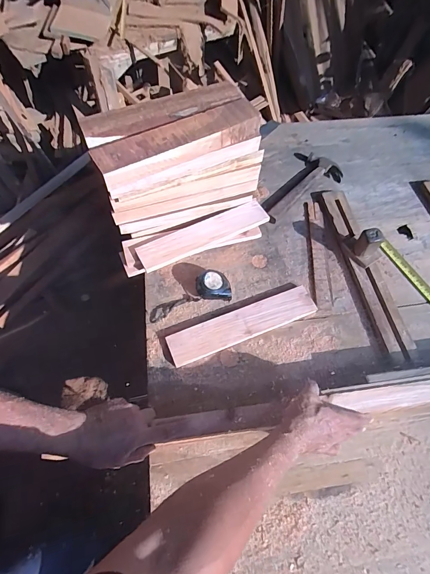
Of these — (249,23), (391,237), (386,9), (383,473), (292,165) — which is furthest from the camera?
(386,9)

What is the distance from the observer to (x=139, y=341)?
145.6 centimetres

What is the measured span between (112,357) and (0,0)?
5.831 ft

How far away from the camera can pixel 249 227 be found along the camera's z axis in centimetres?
72.9

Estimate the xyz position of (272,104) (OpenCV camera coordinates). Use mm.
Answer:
(374, -1185, 2133)

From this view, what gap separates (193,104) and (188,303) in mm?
372

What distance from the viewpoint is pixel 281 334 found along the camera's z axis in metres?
0.639

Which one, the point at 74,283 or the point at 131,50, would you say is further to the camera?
the point at 131,50

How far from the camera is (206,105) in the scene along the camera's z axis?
600 millimetres

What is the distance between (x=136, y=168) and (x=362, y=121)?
841 mm

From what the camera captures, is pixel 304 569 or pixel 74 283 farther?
pixel 74 283

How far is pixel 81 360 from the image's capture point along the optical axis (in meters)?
1.394

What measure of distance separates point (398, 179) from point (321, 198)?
0.242m

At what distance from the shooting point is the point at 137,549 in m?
0.286

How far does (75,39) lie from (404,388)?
175.2 cm

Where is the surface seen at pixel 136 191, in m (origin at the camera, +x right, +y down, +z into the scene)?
(-0.142, -0.171, 0.589)

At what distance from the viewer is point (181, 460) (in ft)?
1.739

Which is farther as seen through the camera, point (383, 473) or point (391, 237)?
point (391, 237)

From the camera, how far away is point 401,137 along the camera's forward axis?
0.974 m

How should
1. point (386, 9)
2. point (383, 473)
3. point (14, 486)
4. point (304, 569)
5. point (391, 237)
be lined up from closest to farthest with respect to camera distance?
point (304, 569)
point (383, 473)
point (391, 237)
point (14, 486)
point (386, 9)

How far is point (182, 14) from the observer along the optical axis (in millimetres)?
1712

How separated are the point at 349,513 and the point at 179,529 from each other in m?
0.327

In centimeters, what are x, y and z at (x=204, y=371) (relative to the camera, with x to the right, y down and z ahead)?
(-1.9, 15.4, 59.9)
